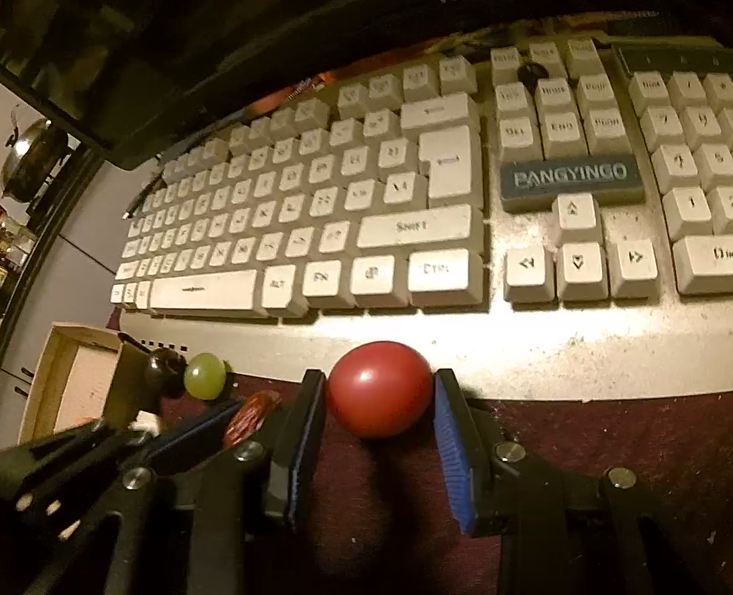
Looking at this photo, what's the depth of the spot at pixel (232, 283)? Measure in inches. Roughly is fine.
7 inches
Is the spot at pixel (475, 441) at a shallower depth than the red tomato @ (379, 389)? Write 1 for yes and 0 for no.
1
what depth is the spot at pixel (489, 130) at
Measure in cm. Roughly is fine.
14 centimetres
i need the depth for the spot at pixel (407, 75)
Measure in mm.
159 millimetres
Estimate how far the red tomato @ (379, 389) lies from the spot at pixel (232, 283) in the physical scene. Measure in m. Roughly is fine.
0.11 metres
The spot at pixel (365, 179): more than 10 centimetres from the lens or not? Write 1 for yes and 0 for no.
1
